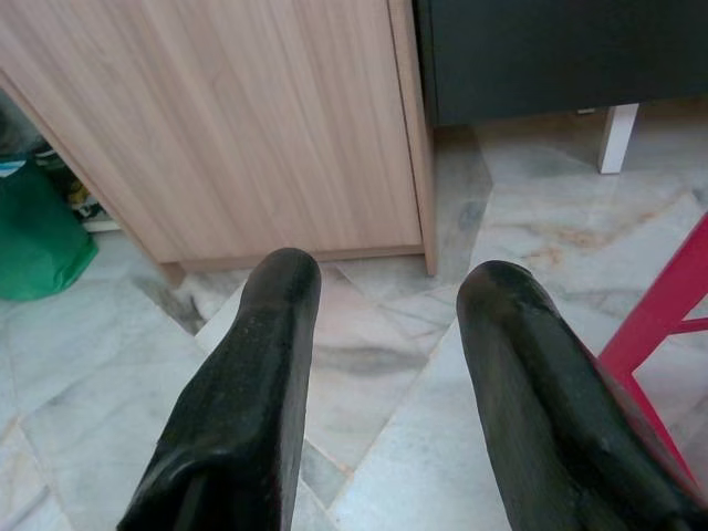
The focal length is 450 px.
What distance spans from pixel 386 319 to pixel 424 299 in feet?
0.268

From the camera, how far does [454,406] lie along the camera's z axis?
27.64 inches

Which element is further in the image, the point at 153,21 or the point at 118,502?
the point at 118,502

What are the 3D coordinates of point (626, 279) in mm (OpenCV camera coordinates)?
(479, 23, 789)

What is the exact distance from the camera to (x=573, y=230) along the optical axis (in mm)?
884

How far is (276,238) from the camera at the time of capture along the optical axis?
84.6 cm

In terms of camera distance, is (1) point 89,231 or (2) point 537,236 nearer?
(2) point 537,236

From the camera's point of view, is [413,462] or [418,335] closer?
[413,462]

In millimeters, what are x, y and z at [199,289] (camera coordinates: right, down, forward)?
(-344, 51, 986)

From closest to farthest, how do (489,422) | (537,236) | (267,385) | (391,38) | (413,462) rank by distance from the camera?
(267,385), (489,422), (391,38), (413,462), (537,236)

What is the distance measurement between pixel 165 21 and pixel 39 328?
0.799m

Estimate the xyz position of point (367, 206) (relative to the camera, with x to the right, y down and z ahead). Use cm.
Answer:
(1.9, -10.1, 76.1)

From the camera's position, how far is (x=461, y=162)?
1101 mm

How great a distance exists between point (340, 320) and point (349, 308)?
31mm

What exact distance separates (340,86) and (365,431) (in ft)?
1.683

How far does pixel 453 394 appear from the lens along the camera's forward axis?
716mm

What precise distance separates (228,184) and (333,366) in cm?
36.3

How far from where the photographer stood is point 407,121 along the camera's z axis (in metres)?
0.631

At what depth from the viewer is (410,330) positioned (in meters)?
0.810

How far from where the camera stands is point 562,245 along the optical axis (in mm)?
867

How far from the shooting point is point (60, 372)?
2.996 ft

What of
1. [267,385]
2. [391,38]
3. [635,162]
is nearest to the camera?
[267,385]

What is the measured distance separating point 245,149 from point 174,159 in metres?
0.127
